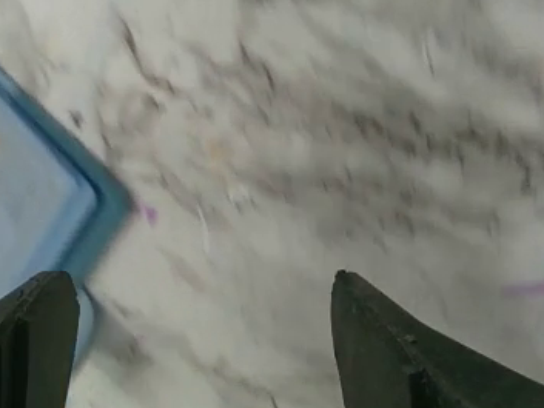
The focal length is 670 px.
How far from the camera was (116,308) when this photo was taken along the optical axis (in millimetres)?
228

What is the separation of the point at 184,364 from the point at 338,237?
0.235 feet

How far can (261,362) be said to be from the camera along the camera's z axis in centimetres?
21.2

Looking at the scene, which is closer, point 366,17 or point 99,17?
point 366,17

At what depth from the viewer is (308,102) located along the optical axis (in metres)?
0.187

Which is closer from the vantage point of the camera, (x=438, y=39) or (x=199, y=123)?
(x=438, y=39)

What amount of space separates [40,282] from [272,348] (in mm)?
96

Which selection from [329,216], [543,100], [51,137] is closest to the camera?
[543,100]

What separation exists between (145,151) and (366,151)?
0.070 meters

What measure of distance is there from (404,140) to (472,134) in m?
0.017

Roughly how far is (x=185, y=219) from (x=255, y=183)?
2.7 cm

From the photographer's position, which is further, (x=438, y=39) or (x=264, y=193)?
(x=264, y=193)

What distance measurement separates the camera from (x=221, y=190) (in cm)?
20.3

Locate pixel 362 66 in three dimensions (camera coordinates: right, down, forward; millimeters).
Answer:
(24, -37, 180)

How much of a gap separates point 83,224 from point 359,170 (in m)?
0.092

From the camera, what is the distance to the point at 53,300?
4.98 inches

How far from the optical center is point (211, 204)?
20.6 centimetres

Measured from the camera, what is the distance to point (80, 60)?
0.211 meters

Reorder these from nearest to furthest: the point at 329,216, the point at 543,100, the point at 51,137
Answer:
1. the point at 543,100
2. the point at 329,216
3. the point at 51,137

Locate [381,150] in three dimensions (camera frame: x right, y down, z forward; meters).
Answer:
(0.029, -0.015, 0.183)

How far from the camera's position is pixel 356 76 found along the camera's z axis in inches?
7.13

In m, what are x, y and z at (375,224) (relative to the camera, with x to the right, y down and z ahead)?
(0.028, 0.006, 0.188)

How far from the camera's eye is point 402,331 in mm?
104
